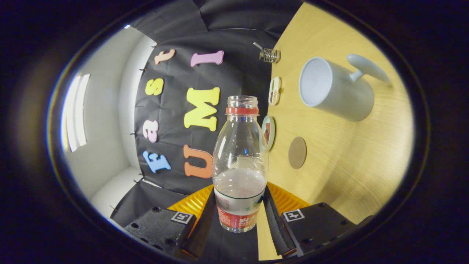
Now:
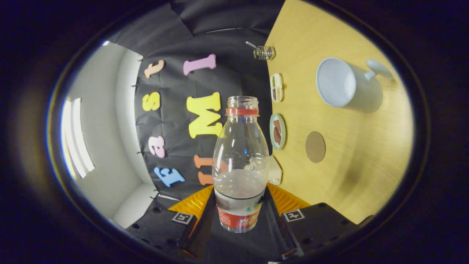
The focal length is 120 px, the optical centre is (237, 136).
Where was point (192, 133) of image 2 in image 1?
[186, 122]
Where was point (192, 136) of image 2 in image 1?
[186, 126]
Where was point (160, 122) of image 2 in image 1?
[158, 107]
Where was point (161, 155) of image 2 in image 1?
[152, 140]
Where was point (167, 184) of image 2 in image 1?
[153, 170]
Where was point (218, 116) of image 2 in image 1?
[214, 110]
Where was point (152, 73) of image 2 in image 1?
[161, 61]
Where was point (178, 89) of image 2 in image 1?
[181, 79]
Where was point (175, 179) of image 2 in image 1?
[162, 166]
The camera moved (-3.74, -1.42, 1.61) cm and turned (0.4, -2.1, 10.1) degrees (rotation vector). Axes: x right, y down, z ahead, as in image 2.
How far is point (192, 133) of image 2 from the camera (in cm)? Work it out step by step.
Match in image 1: (186, 122)
Lens distortion: small
Corrected for the turn = (186, 122) rotated by (-0.4, 2.1, -10.1) degrees = (190, 132)
Shift in x = 190 - 192 = -2 px, too small to triangulate
Depth by eye ≈ 91.5 cm
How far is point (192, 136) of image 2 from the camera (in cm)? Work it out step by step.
Match in image 1: (186, 126)
Lens distortion: small
Corrected for the turn = (186, 126) rotated by (-0.4, 2.1, -10.1) degrees = (190, 136)
Shift in x = 190 - 192 = -2 px, too small to triangulate
Depth by eye ≈ 92.1 cm
